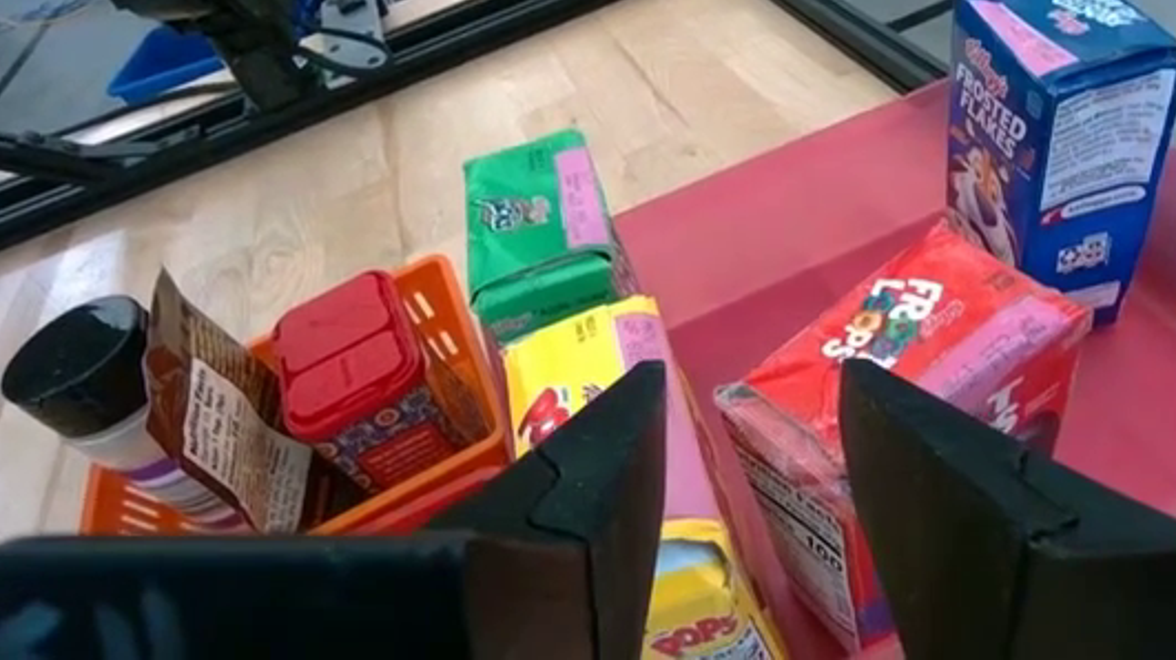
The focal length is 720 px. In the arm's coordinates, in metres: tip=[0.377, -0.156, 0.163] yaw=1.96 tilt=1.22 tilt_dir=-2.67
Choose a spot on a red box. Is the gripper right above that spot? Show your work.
Red box: at (929, 315)
Going straight down, the gripper lands: below the image
Gap right in the image ≈ 0.035 m
Gap up in the image ≈ 0.039 m
Image right, in the arm's axes = (cos(yaw), sin(yaw)) = (cos(1.96), sin(1.96)) = (-0.379, 0.925)
Image up, in the arm's axes = (-sin(yaw), cos(yaw)) = (-0.925, -0.379)
Move = gap right × image right + gap up × image up = 0.035 × (-0.379, 0.925) + 0.039 × (-0.925, -0.379) = (-0.049, 0.018) m
New position = tip + move = (0.377, -0.156) + (-0.049, 0.018) = (0.328, -0.138) m
Length of the move = √((-0.049)² + 0.018²) = 0.052 m
Lined up (within 0.02 m)? 0.052 ≥ 0.02, so no
